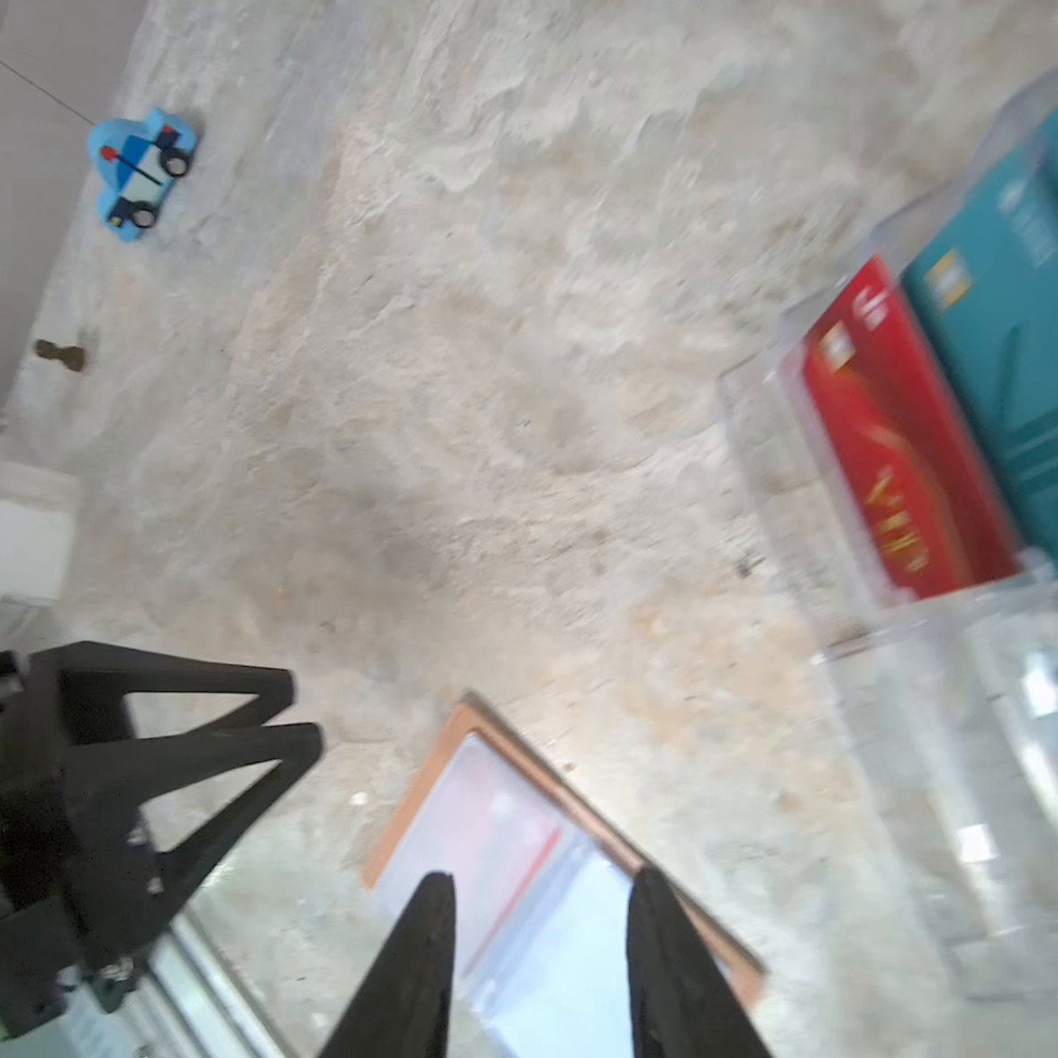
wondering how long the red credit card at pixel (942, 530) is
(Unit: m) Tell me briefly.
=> My estimate is 0.085m.
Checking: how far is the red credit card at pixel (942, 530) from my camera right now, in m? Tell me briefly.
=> Roughly 0.166m.
